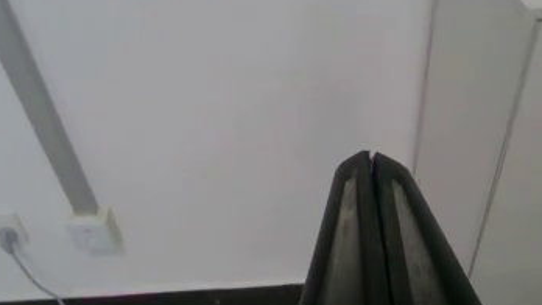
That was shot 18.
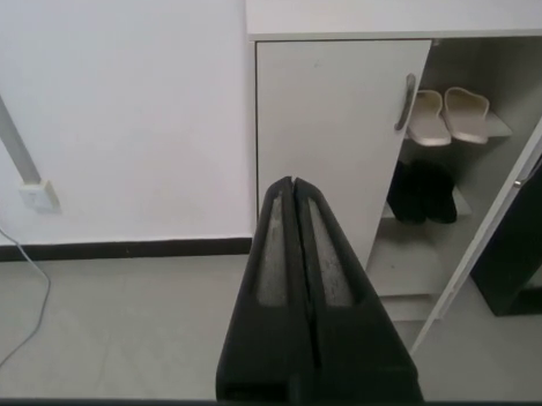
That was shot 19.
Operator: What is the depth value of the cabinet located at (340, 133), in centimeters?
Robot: 53.6 centimeters.
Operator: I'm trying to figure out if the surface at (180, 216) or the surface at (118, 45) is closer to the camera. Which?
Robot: The surface at (118, 45).
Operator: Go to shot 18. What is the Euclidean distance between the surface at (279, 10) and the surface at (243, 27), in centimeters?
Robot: 4.7 centimeters.
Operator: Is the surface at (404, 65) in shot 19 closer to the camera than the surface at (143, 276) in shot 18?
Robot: Yes.
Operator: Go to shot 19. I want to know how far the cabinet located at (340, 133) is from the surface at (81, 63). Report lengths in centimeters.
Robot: 49.4 centimeters.
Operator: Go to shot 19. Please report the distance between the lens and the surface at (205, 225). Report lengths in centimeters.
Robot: 98.1 centimeters.
